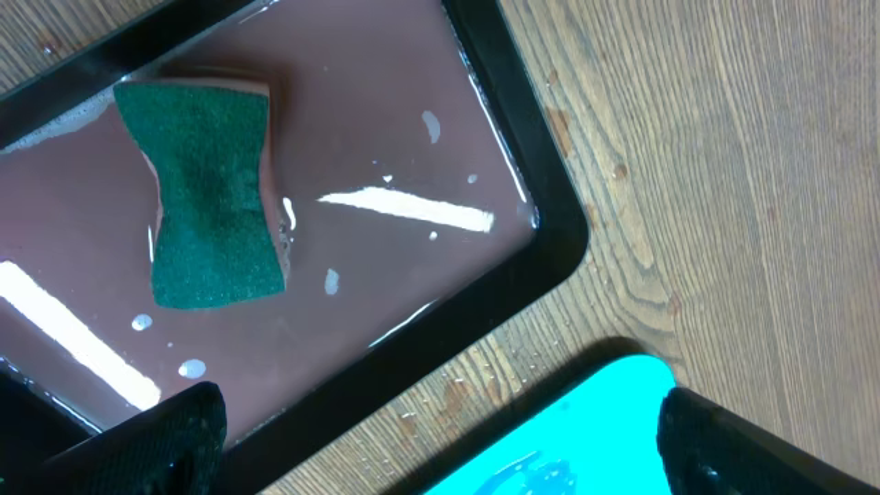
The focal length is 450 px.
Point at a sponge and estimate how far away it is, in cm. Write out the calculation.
Pixel: (197, 124)
Edge pixels: (190, 83), (209, 306)
Size in the image = sqrt((209 - 190)**2 + (306 - 83)**2) = 224 px
True size ~ 9.0 cm
Distance from the camera = focal length * true size / size in the image = 450 * 9.0 / 224 = 18.1 cm
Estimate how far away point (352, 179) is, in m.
0.22
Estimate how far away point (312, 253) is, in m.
0.22
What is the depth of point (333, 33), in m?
0.19
